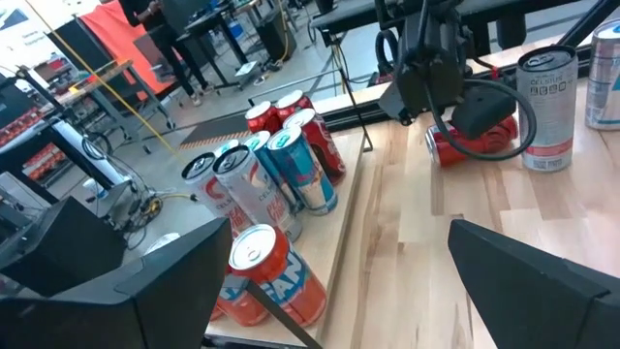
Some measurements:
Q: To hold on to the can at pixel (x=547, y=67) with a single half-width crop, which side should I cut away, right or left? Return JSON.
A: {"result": "left"}
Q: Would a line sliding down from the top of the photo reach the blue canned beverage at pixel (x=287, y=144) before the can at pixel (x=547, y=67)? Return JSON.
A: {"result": "no"}
